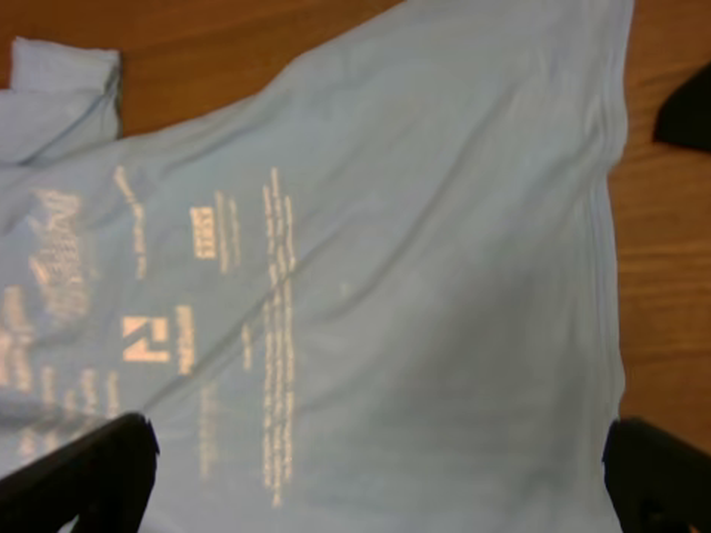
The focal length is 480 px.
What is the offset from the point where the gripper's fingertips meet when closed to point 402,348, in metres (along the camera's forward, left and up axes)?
(0.255, -0.030, -0.026)

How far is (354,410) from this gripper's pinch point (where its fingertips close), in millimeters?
273

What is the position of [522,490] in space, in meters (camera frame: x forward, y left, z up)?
(0.331, -0.117, -0.158)

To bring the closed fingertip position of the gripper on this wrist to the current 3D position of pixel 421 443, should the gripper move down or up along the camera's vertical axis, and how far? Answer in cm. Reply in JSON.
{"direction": "down", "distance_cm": 9.4}

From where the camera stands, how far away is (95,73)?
1.324 feet

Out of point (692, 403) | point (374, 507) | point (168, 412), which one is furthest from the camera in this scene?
point (168, 412)

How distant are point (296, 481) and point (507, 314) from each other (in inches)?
7.98

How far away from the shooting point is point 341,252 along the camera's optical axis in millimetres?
360

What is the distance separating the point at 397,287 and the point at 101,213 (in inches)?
9.91

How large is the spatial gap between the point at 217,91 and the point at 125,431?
344 mm

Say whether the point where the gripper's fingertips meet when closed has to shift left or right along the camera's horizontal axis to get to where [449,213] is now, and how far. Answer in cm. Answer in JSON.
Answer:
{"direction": "right", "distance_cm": 6.3}

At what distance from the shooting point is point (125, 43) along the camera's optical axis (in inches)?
15.67

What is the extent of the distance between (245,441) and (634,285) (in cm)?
30.8

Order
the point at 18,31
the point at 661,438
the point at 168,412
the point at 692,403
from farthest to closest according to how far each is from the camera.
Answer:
the point at 18,31 > the point at 168,412 > the point at 692,403 > the point at 661,438

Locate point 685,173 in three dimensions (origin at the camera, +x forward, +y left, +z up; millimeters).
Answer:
(308, -220, 62)

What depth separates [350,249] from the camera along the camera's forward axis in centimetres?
35.8

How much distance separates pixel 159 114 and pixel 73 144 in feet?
0.27

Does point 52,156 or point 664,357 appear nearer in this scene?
point 664,357

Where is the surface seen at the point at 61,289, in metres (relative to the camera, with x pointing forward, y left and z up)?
(0.411, 0.245, -0.019)

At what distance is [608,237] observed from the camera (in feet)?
1.04

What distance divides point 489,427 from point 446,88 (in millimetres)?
244

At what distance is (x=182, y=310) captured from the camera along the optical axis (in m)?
0.39

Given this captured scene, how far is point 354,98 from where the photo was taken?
0.36 m

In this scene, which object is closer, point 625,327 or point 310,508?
point 625,327

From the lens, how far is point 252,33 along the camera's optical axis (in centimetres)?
37.4

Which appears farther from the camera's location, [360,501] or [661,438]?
[360,501]

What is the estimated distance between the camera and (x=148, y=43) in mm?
393
